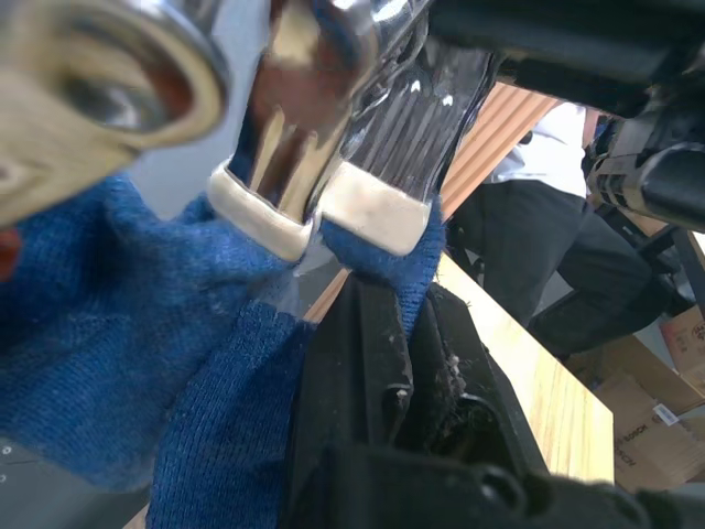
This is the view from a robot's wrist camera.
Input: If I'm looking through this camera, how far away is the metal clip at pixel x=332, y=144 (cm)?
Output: 7.0 centimeters.
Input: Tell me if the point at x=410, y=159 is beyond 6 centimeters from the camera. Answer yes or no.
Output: Yes.
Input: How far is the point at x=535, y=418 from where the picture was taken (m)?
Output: 0.405 meters.
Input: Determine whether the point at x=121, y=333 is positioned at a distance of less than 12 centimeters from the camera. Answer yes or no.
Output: Yes.
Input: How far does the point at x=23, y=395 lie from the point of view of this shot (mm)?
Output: 85 millimeters.
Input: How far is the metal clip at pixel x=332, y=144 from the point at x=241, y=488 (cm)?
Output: 6.4 centimeters.
